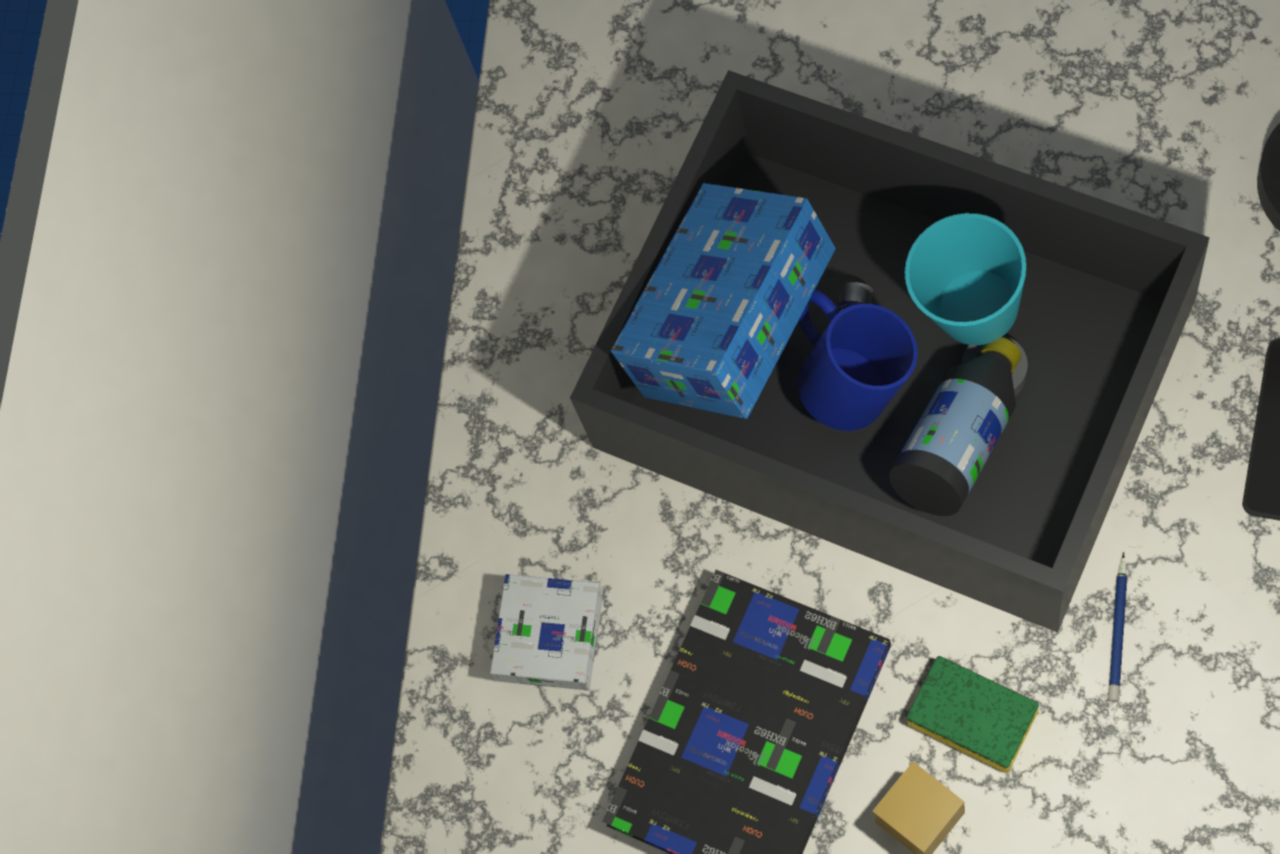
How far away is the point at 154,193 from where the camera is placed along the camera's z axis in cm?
159.7

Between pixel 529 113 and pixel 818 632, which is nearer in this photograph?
pixel 818 632

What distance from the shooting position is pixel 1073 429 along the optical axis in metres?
1.889

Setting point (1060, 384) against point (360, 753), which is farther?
point (360, 753)

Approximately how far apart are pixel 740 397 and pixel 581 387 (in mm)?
126

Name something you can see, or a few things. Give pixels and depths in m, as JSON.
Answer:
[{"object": "mug", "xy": [854, 363], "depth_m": 1.903}, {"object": "pen", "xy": [1118, 633], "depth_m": 1.825}]

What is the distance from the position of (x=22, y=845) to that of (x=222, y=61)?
23.37 inches

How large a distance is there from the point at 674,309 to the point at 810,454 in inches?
7.26

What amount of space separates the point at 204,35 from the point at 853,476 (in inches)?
24.12

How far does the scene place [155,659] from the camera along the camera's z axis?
1639mm

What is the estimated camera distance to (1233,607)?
182.8cm

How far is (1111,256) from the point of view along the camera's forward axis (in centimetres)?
187.9

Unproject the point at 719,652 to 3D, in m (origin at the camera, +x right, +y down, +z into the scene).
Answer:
(0.062, 0.175, 1.848)

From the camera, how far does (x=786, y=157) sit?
1980 mm

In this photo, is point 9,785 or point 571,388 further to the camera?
point 571,388

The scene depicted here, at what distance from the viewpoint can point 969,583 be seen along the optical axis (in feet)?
5.968

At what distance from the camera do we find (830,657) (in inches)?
72.23

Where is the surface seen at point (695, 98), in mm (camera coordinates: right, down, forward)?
(47, -280, 2034)
